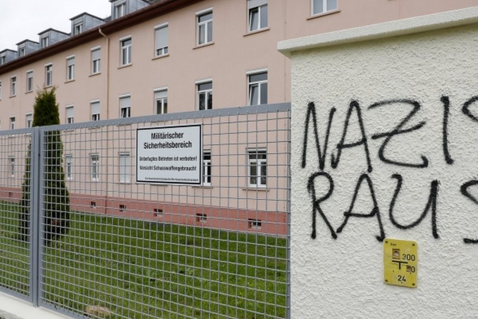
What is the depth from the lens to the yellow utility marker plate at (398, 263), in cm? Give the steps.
Edge pixels: (400, 239), (400, 286)
Actual span parallel to the image plane: about 23.3 cm
Span in pixels = 286 - 239 = 47 px
Focal length: about 420 px
Distance = focal length * actual span / span in pixels = 420 * 23.3 / 47 = 208.2 cm
